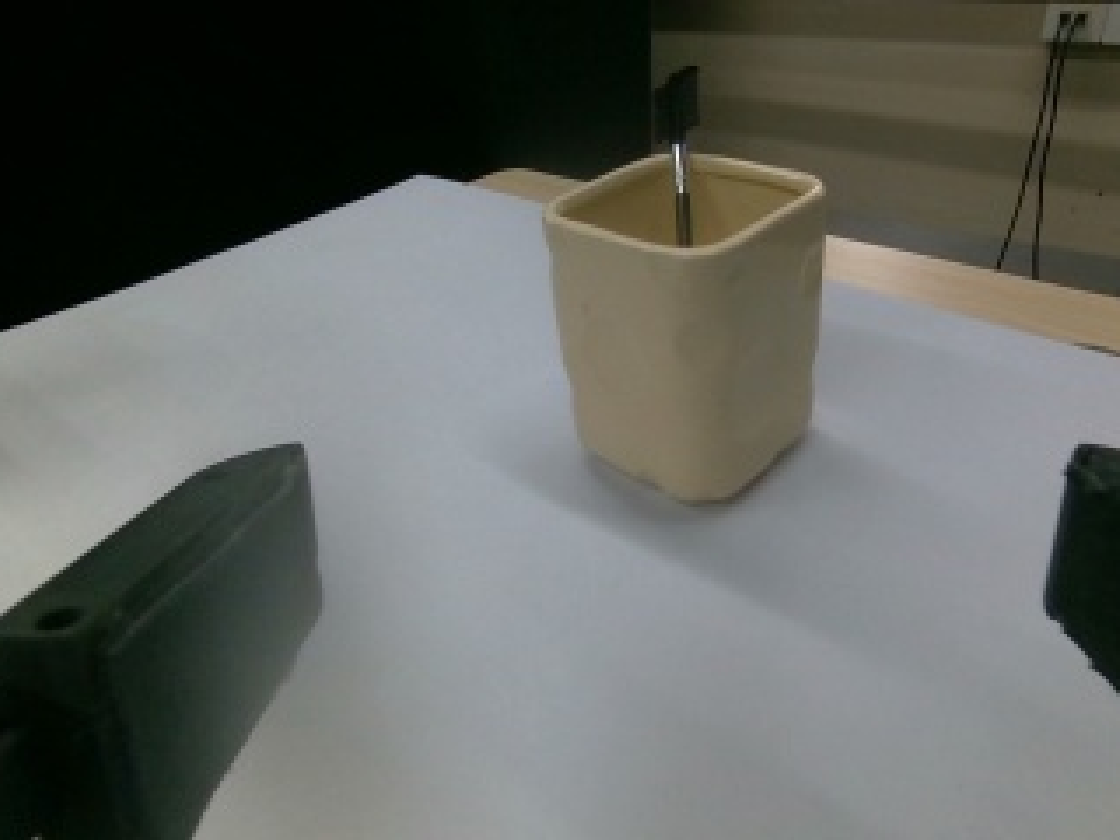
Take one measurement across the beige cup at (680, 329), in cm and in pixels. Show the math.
True span ≈ 9.5 cm
Edge pixels: (561, 329), (817, 329)
Apparent span = 817 − 561 = 256 px
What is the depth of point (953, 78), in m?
1.330
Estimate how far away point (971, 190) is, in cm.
140.3
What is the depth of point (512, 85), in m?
1.205
